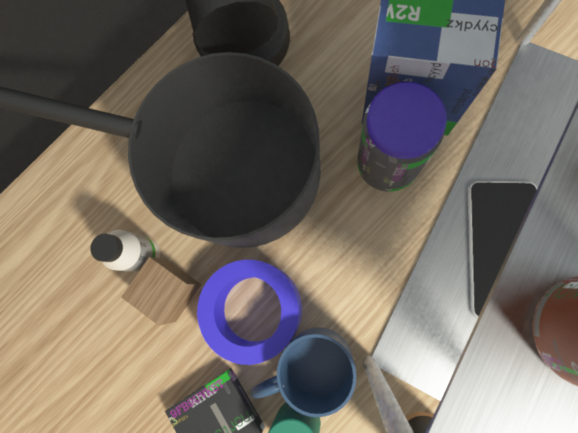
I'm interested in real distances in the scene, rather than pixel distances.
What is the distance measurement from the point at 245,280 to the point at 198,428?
0.17 meters

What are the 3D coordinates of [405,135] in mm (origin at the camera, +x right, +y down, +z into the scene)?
(105, -73, 403)

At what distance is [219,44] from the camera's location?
0.50 meters

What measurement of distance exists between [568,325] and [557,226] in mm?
62

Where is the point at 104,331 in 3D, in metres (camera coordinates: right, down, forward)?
(-0.230, 0.143, 0.555)

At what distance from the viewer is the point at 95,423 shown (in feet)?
1.77

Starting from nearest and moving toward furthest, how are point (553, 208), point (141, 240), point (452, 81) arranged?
point (553, 208) < point (452, 81) < point (141, 240)

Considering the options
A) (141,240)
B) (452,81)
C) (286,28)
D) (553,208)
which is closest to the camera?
(553,208)

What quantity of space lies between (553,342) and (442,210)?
34.6 centimetres

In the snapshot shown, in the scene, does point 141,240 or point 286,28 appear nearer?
point 141,240

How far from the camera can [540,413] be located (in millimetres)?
213

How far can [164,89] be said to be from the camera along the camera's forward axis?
1.596ft

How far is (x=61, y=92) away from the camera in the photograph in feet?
2.50

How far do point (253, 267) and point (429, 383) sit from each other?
0.24m

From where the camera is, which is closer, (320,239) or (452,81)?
(452,81)

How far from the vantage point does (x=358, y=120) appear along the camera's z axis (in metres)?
0.56

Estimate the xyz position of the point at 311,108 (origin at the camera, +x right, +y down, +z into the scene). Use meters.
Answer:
(0.023, -0.109, 0.451)

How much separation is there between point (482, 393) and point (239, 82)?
42.6 cm

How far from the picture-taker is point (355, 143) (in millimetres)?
559

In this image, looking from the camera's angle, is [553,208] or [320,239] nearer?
[553,208]

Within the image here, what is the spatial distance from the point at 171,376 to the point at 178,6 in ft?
2.13

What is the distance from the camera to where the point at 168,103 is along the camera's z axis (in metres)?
0.51

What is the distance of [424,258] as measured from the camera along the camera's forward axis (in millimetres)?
523
